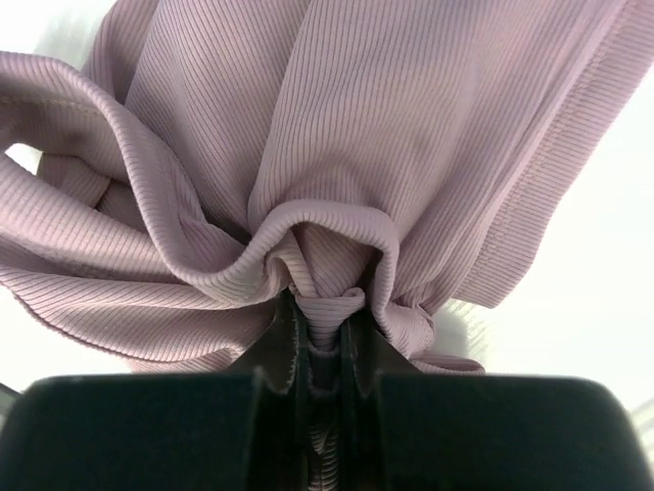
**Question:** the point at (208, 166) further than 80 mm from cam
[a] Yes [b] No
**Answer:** [a] Yes

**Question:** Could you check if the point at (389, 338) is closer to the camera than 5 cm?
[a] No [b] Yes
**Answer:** [a] No

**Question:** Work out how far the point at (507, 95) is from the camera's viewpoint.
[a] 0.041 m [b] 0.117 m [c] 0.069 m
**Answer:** [b] 0.117 m

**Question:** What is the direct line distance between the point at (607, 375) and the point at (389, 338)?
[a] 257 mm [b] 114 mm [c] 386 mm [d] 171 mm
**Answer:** [b] 114 mm

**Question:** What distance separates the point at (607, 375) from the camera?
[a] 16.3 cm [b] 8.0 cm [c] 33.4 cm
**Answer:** [a] 16.3 cm

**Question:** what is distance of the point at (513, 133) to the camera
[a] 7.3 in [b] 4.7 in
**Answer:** [b] 4.7 in

